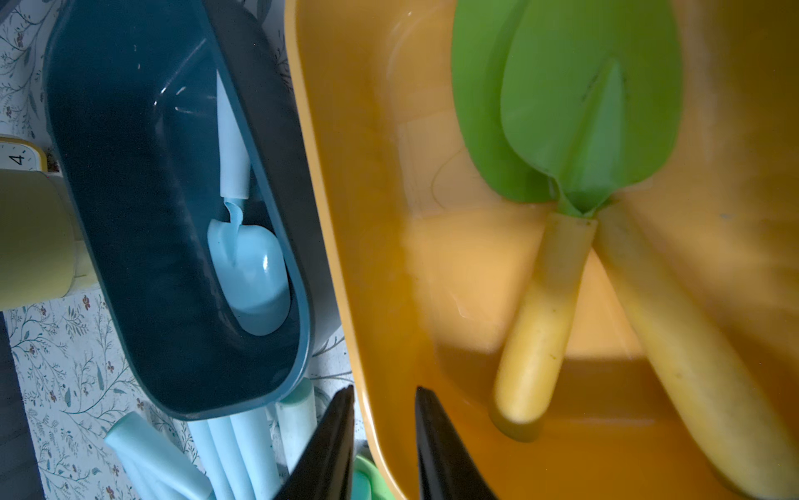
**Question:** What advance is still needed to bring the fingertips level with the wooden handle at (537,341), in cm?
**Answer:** about 2.8 centimetres

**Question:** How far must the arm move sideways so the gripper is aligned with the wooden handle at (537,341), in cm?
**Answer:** 6.3 centimetres right

